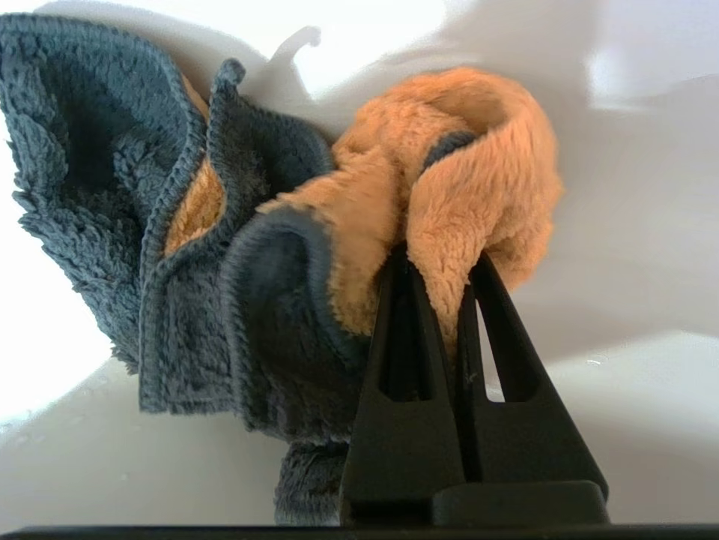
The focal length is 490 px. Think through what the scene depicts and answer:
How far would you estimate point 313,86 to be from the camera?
0.454 ft

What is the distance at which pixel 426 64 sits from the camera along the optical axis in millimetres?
128

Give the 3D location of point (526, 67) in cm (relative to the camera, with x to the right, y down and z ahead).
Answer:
(4.4, -5.3, 12.4)

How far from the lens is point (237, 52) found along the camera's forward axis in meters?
0.141

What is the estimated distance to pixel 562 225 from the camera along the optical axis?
0.139m

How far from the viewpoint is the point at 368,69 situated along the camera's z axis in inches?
5.19

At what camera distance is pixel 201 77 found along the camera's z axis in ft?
0.483

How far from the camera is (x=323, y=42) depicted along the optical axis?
0.434 feet

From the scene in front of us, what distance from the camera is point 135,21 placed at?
0.145 meters

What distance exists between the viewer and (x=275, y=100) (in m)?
0.144
